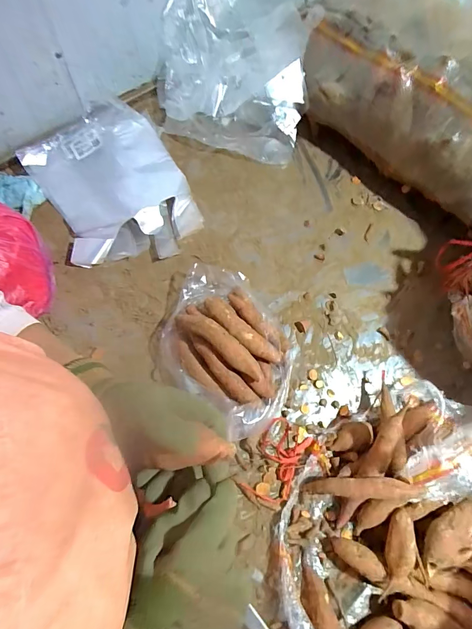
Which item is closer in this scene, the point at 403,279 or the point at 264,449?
the point at 264,449

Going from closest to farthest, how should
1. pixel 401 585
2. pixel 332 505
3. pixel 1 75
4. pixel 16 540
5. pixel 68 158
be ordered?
pixel 16 540
pixel 401 585
pixel 332 505
pixel 1 75
pixel 68 158

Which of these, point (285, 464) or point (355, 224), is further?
point (355, 224)

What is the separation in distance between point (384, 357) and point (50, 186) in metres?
0.68

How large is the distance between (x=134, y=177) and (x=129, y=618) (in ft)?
2.08

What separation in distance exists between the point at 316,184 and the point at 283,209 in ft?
0.32

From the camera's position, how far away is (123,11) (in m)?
0.67

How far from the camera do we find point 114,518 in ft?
0.85

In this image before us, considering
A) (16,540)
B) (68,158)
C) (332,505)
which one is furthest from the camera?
(68,158)

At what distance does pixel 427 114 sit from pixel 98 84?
63.1 cm

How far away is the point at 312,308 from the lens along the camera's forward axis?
65.2 centimetres

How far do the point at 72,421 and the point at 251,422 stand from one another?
26.3 cm

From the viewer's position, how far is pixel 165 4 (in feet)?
2.19

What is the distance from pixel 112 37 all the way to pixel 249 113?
0.30m

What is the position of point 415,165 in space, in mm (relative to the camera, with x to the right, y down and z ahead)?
(332, -276, 661)

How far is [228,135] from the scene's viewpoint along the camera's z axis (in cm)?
79.8

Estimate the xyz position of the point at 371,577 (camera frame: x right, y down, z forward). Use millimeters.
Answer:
(174, 336, 458)

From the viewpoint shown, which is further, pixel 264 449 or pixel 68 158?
pixel 68 158

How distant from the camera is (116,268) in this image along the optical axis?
64.7 centimetres

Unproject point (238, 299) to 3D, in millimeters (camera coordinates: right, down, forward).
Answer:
(4, -25, 598)

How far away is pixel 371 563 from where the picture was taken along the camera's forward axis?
1.517 ft

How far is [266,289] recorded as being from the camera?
672 mm

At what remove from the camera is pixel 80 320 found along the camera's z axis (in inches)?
23.84
